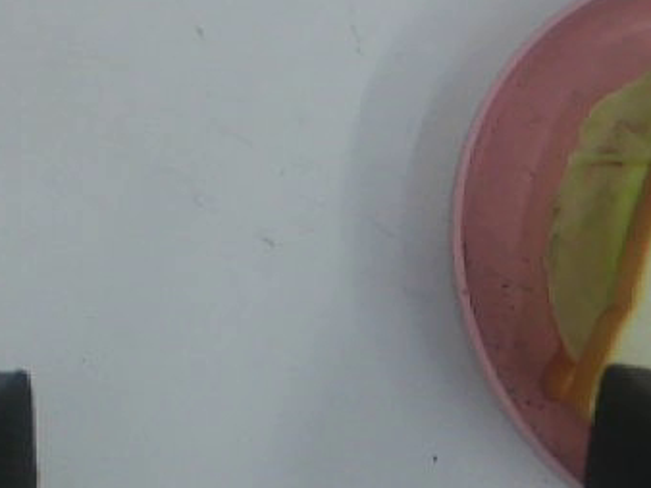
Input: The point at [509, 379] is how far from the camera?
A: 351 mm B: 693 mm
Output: A
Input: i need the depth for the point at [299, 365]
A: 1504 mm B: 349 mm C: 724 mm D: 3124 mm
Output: B
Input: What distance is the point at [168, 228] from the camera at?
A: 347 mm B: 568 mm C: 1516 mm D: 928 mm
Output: A
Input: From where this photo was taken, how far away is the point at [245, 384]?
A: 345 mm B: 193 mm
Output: A
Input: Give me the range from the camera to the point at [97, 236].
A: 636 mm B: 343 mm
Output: B
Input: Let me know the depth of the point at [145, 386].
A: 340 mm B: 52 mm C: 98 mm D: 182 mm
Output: A
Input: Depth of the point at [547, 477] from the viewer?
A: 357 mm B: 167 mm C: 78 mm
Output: A
